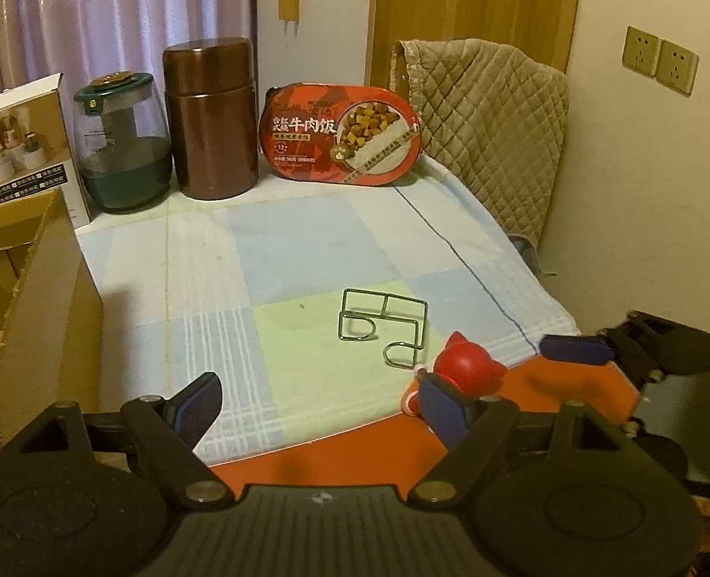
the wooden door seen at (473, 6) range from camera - 52.7 centimetres.
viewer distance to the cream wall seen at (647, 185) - 61.7 centimetres.
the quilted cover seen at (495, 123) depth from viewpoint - 63.0 centimetres.
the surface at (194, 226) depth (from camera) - 41.7 centimetres.
